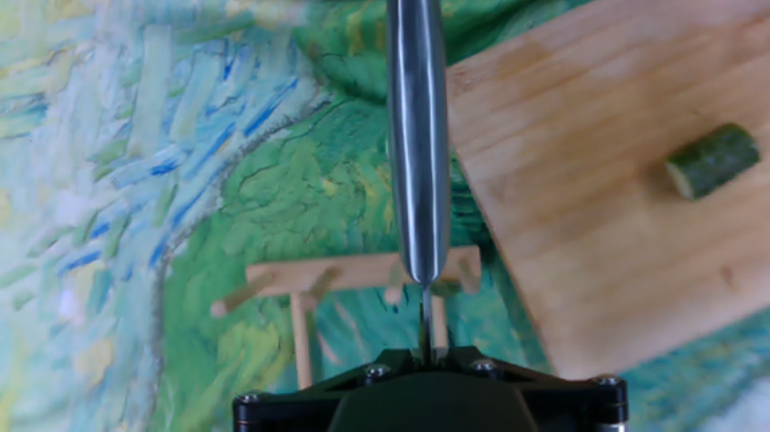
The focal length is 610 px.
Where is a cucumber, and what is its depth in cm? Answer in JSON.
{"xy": [714, 160], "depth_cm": 38.7}
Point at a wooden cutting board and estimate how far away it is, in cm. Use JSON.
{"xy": [719, 43], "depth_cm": 39.8}
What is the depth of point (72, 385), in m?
0.421
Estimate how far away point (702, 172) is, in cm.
38.7
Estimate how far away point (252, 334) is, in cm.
42.2
